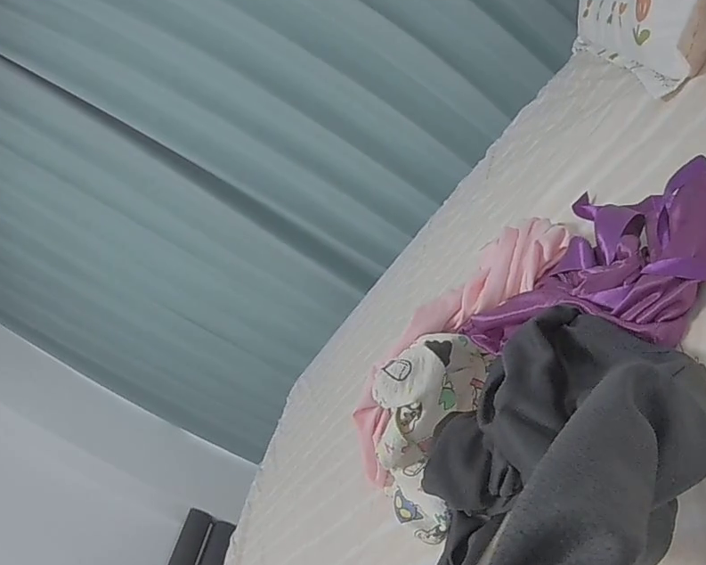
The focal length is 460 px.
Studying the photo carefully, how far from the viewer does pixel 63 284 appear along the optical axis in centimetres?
247.0

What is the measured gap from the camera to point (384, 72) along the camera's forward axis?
60.69 inches

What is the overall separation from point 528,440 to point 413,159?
5.097ft

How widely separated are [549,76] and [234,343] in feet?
6.16

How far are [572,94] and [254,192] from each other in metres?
1.32

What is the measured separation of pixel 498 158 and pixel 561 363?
94.6 centimetres

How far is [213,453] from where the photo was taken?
297.1 centimetres

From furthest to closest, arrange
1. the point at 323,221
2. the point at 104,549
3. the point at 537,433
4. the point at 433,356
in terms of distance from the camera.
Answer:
the point at 104,549
the point at 323,221
the point at 433,356
the point at 537,433

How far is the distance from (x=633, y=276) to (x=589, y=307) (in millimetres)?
41

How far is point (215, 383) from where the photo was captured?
2.65m

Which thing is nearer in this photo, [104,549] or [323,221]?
[323,221]

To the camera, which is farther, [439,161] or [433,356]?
[439,161]

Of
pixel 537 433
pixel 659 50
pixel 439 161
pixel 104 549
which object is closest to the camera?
pixel 537 433

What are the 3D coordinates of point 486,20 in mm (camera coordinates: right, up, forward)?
(372, 837, 1372)

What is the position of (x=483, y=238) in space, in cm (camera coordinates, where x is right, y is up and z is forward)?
(23.1, 8.4, 82.1)

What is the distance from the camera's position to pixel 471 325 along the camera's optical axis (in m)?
0.46

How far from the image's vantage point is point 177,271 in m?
2.25

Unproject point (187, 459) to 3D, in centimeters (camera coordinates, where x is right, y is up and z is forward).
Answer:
(-111.4, -108.1, 285.7)

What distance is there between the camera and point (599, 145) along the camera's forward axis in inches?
23.68

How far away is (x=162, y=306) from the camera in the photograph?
2401mm

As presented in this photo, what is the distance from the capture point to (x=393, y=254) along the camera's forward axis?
1920 millimetres

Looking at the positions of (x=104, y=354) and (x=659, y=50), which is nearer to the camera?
(x=659, y=50)

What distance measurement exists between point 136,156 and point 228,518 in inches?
83.71
